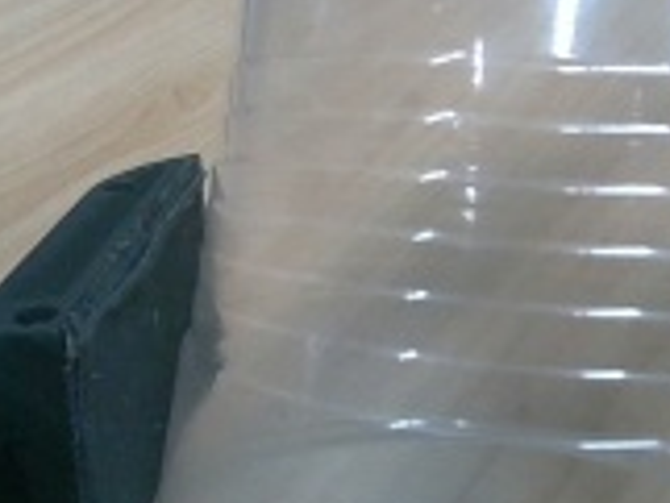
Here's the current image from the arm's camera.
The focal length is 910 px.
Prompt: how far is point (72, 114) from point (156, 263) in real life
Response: 22.5 cm.

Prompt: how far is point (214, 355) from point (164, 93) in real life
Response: 22.2 cm.

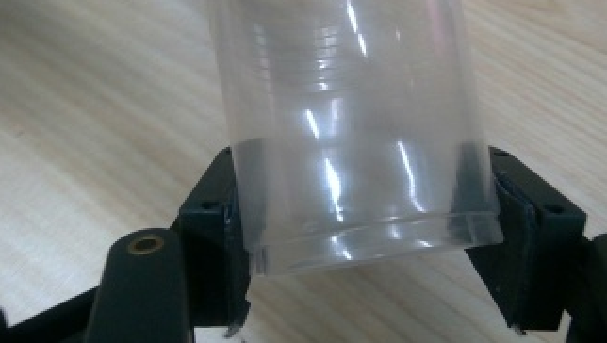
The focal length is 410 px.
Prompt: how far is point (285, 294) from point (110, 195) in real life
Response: 6.7 cm.

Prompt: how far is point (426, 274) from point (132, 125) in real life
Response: 11.4 cm.

